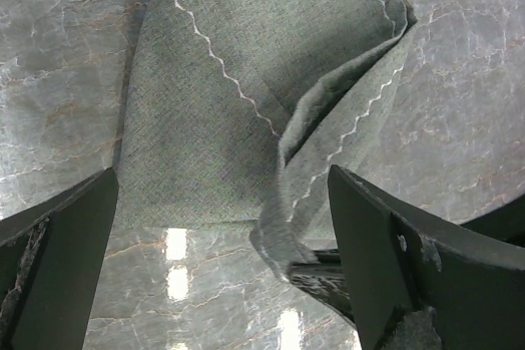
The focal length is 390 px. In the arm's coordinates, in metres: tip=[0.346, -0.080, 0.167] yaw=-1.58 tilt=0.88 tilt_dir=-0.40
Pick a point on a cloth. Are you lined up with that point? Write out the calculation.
Cloth: at (275, 40)
Spot straight below the gripper: (138, 137)
Offset right in the image ≈ 0.117 m
Offset up in the image ≈ 0.074 m
Image right, in the arm's axes = (cos(yaw), sin(yaw)) = (cos(-1.58), sin(-1.58)) = (-0.009, -1.000)
Image up, in the arm's axes = (-sin(yaw), cos(yaw)) = (1.000, -0.009)
Move = offset right × image right + offset up × image up = 0.117 × (-0.009, -1.000) + 0.074 × (1.000, -0.009) = (0.073, -0.118) m
Target = tip + move = (0.346, -0.080) + (0.073, -0.118) = (0.419, -0.198) m
Distance to move = √(0.073² + (-0.118)²) = 0.139 m
Lined up (within 0.02 m)? 0.139 ≥ 0.02, so no
